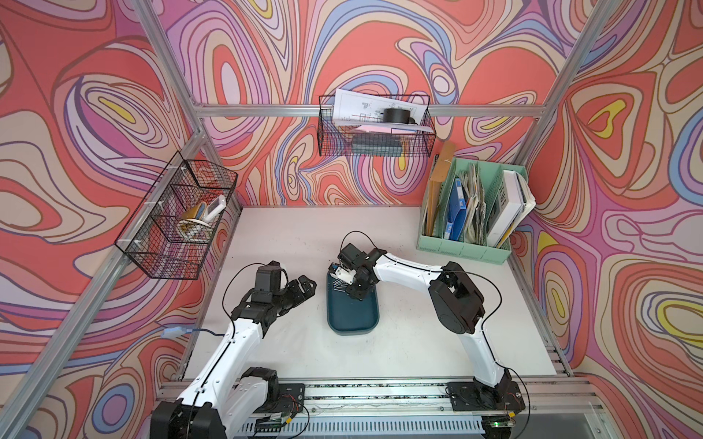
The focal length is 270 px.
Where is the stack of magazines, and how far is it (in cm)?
(476, 220), 95.0 cm
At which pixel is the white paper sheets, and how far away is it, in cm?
(350, 108), 87.4 cm
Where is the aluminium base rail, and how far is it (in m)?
(363, 408), 0.739 m
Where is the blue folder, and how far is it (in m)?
(459, 209), 0.918 m
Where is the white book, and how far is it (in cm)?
(516, 198), 88.4 cm
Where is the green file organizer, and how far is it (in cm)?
(460, 209), 91.8 cm
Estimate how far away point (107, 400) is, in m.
0.604
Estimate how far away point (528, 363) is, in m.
0.810
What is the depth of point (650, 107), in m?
0.601
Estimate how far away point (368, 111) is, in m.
0.879
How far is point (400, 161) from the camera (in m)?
1.102
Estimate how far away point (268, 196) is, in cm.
122.3
